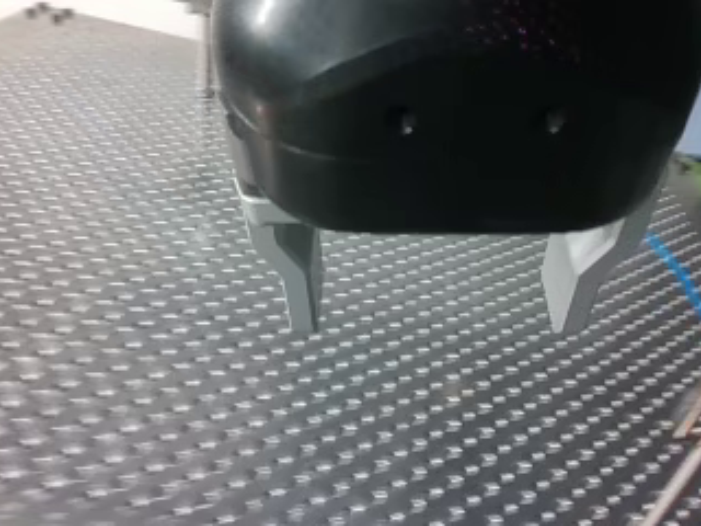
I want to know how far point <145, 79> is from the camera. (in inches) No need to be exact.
28in

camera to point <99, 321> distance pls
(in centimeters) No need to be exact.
40cm

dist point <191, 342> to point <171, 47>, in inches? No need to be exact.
21in

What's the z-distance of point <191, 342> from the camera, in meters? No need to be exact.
0.40m

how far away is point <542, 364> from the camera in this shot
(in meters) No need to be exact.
0.44m

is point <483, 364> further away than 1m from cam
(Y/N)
N

